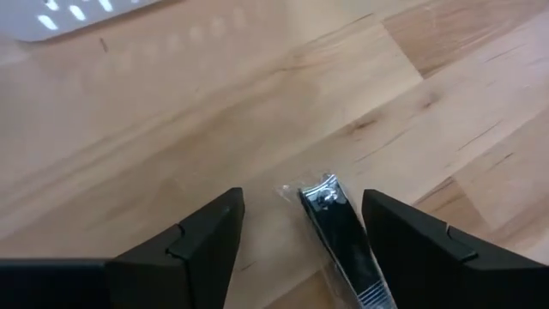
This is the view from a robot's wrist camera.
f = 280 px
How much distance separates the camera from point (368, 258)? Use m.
0.099
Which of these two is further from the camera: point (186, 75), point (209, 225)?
point (186, 75)
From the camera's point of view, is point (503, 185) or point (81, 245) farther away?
point (503, 185)
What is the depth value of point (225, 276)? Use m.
0.086
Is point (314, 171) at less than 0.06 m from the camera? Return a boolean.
False
